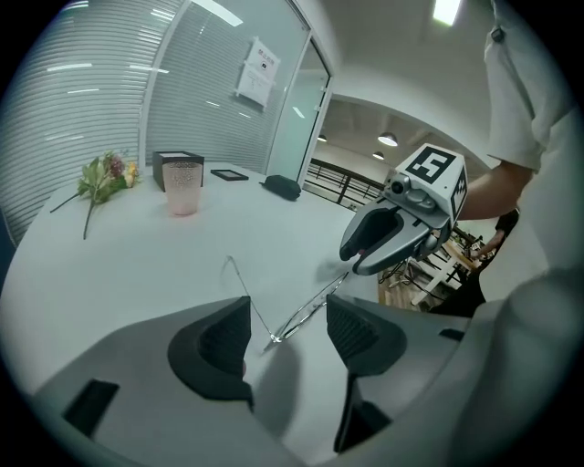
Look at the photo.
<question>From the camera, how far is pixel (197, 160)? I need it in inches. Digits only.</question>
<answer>13.2</answer>
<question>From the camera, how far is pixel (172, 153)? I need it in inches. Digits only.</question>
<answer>14.5</answer>
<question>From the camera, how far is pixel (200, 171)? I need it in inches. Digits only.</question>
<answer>9.0</answer>
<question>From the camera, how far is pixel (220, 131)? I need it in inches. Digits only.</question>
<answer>28.7</answer>
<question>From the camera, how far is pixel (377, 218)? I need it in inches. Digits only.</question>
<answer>7.1</answer>
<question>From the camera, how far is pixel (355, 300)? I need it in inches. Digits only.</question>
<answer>3.2</answer>
